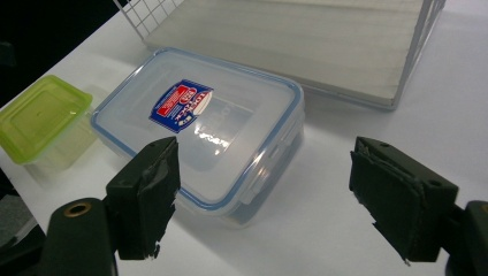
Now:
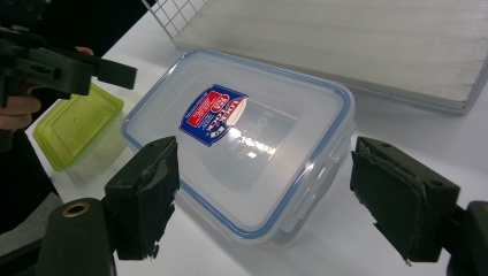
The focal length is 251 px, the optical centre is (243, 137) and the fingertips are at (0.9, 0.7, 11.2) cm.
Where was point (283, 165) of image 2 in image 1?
[242, 148]
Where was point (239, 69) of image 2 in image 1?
[206, 66]
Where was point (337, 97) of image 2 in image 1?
[290, 90]
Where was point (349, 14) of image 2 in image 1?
[304, 24]
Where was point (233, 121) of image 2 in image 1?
[199, 111]
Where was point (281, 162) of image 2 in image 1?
[240, 146]
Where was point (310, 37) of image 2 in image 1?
[270, 42]
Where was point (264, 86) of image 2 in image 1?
[227, 82]
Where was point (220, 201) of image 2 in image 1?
[185, 180]
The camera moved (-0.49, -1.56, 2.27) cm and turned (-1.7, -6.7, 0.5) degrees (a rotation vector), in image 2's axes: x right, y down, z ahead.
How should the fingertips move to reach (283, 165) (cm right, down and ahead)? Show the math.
Match in image 1: (242, 148)
Lens distortion: small
Corrected for the turn = (242, 148) rotated by (1.7, 6.7, -0.5) degrees = (272, 140)
Disparity in y = 140 − 165 = -25 px
Pixels from centre = 140 − 137 = 3 px
Depth = (focal length × move down − pixels from centre × move ahead) / disparity = (251 × (-1.56) − 3 × 2.27) / (-25) = (-391.56 − 6.81) / (-25) = -398.37 / (-25) = 15.9 cm
Right of the camera = (x − centre x) × depth / focal length = (283 − 243) × 15.9 / 251 = 2.5 cm
Down from the camera = (y − centre y) × depth / focal length = (165 − 137) × 15.9 / 251 = 1.8 cm
Offset = (right, down, depth) − fingertips = (2.5, 1.8, 15.9) − (0.9, 0.7, 11.2) = (1.6, 1.1, 4.7) cm
Would closing now pinch that exact spot? no
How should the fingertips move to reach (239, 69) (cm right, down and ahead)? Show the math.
Match in image 1: (206, 66)
Lens distortion: small
Corrected for the turn = (206, 66) rotated by (1.7, 6.7, -0.5) degrees = (235, 59)
Disparity in y = 59 − 69 = -10 px
Pixels from centre = 59 − 137 = -78 px
Depth = (focal length × move down − pixels from centre × move ahead) / disparity = (251 × (-1.56) − (-78) × 2.27) / (-10) = (-391.56 − (-177.06)) / (-10) = -214.5 / (-10) = 21.4 cm
Right of the camera = (x − centre x) × depth / focal length = (239 − 243) × 21.4 / 251 = -0.3 cm
Down from the camera = (y − centre y) × depth / focal length = (69 − 137) × 21.4 / 251 = -5.8 cm
Offset = (right, down, depth) − fingertips = (-0.3, -5.8, 21.4) − (0.9, 0.7, 11.2) = (-1.2, -6.5, 10.2) cm
Would closing now pinch that exact spot? no
